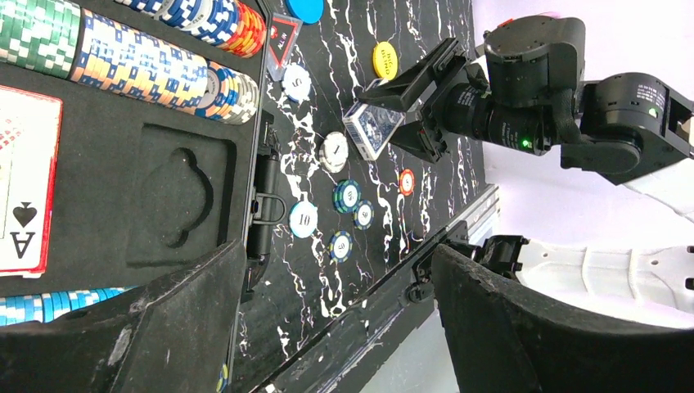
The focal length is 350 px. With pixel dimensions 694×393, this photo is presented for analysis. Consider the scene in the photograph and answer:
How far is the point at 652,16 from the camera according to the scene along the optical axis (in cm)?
56.8

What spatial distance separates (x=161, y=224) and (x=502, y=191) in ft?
2.530

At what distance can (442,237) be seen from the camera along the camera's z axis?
2.127 feet

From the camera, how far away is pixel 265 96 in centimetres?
34.4

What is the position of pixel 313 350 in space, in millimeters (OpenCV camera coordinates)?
(-32, 178, 420)

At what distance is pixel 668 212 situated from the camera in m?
0.646

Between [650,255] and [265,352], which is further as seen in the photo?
[650,255]

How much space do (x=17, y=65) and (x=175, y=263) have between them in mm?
140

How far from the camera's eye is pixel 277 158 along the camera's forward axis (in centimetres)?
32.7

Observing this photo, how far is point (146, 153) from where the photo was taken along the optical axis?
22.9cm

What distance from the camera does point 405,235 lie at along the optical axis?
1.814ft

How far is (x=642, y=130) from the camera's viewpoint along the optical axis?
0.273 m

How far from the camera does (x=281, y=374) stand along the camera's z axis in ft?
1.263

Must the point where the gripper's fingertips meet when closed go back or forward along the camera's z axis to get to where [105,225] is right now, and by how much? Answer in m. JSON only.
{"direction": "forward", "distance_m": 0.055}

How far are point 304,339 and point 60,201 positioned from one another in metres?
0.291

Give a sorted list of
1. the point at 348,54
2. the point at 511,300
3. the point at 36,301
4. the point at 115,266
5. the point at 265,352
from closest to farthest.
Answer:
1. the point at 511,300
2. the point at 36,301
3. the point at 115,266
4. the point at 265,352
5. the point at 348,54

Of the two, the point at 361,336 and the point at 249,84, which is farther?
the point at 361,336

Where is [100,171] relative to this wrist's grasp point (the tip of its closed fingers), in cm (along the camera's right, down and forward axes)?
(-13.5, -3.4, 5.1)

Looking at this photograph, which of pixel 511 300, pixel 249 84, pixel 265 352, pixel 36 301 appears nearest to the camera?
pixel 511 300

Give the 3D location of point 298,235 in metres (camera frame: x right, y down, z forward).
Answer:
(-0.046, 0.038, 0.384)

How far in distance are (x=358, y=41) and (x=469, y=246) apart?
1.268 feet

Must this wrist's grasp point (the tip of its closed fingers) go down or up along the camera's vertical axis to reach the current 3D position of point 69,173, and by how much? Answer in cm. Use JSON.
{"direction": "up", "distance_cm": 3.2}

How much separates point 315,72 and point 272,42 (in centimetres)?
6.9

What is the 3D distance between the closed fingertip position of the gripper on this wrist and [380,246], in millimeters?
362

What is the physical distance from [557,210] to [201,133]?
77.6 centimetres

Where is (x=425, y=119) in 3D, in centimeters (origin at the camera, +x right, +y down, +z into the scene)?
(9.1, -8.7, 38.1)
